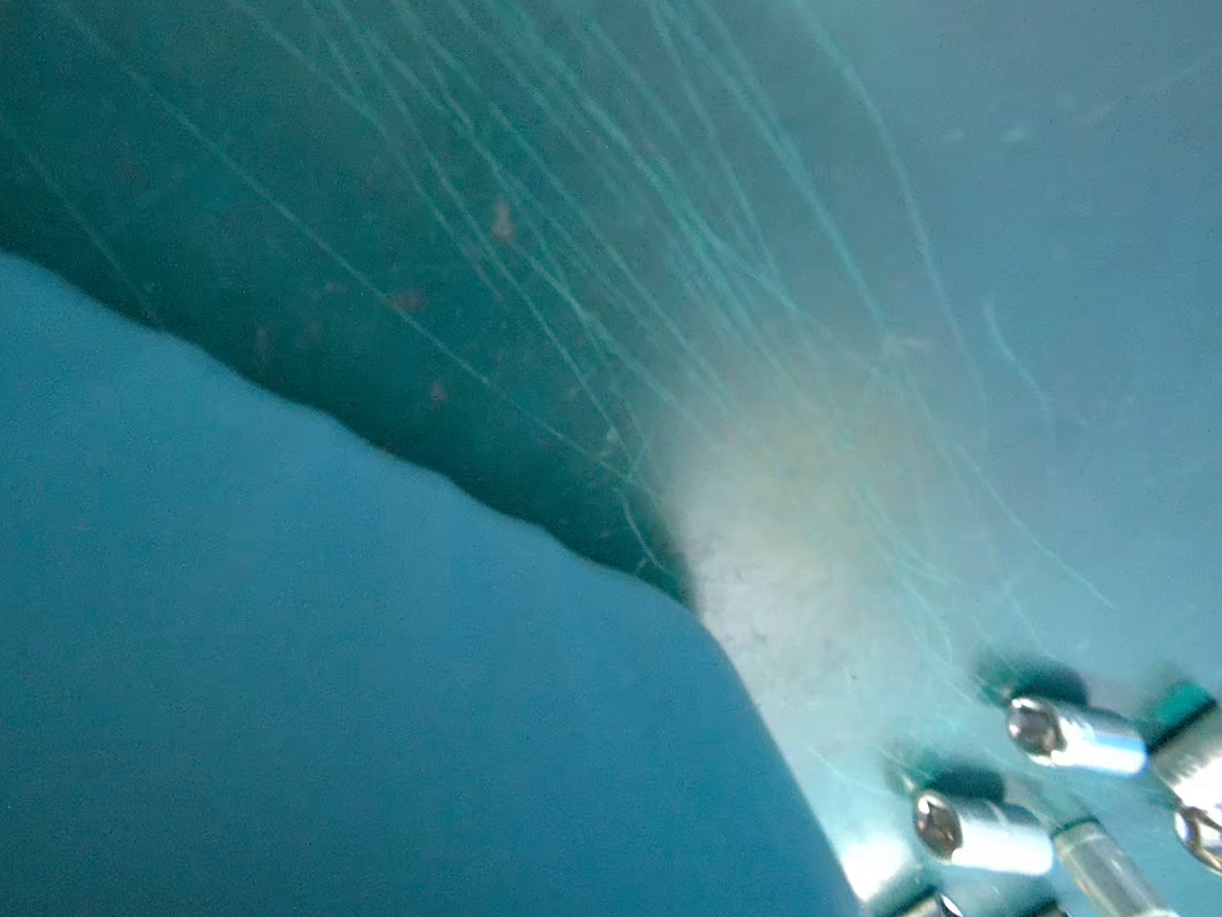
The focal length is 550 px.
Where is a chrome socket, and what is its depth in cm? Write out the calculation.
Location: (1135, 913)
Edges: (1091, 904), (1137, 866)
Size in pixels = √((1137 − 1091)² + (904 − 866)²) = 60 px
Actual size ≈ 1.3 cm
Depth = focal length × actual size ÷ size in pixels = 550 × 1.3 ÷ 60 = 11.9 cm
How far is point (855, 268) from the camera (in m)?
0.074
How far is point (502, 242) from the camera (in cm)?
6.8
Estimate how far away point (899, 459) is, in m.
0.088
